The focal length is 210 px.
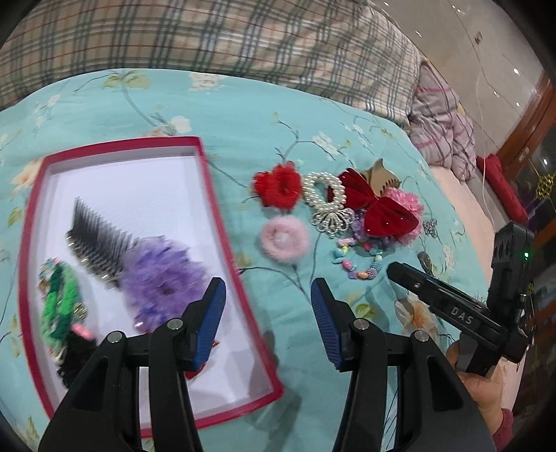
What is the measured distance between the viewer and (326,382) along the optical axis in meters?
0.15

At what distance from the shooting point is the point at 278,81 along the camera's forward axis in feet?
1.24

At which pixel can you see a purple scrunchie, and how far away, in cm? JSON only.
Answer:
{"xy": [160, 275], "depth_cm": 13.2}

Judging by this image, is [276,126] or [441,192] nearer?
[276,126]

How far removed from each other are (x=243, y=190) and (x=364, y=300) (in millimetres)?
187

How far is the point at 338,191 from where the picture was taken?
24.7 centimetres

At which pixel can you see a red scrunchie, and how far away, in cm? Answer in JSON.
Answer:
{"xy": [278, 186], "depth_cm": 23.6}

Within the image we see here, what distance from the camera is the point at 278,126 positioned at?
11.94 inches

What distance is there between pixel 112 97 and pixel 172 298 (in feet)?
0.96

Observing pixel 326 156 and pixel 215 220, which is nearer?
pixel 215 220

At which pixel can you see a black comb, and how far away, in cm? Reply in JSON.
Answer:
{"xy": [94, 240], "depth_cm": 14.2}

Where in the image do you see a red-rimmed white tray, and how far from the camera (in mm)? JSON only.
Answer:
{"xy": [173, 194], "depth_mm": 214}

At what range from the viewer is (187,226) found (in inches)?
8.03

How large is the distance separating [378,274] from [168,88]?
39.1 centimetres

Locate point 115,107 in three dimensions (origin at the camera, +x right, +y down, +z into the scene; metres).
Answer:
(-0.210, -0.167, 0.206)

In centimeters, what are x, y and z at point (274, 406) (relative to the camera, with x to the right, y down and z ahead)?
(0.6, 15.4, 13.6)

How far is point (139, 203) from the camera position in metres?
0.19

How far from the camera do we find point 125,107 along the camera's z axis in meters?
0.21

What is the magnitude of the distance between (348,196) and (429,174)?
41.2cm

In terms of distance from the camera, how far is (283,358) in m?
0.16

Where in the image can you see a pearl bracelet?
(325, 191)

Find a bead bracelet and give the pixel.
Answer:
[358,264]

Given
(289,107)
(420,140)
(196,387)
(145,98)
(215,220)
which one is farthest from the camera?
(420,140)
